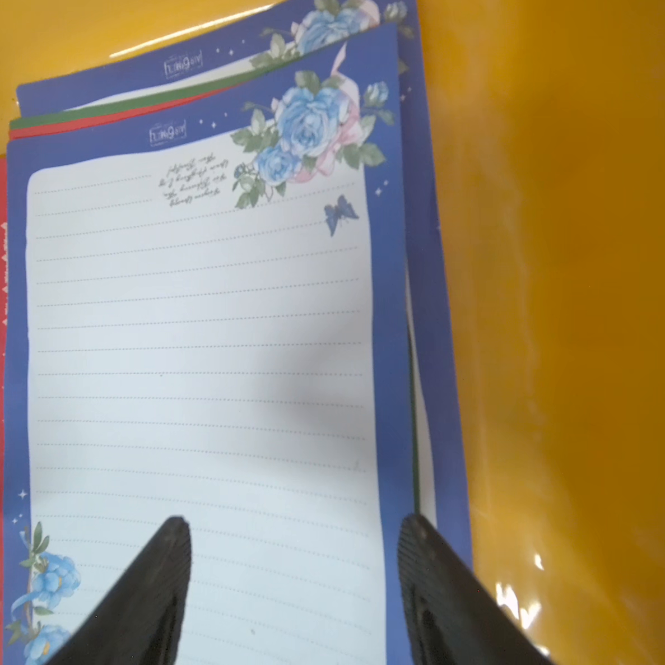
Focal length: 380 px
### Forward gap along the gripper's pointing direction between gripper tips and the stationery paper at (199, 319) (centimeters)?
6.3 cm from the fingertips.

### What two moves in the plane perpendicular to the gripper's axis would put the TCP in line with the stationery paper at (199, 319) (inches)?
Move the gripper 1.3 in left and 1.1 in up.

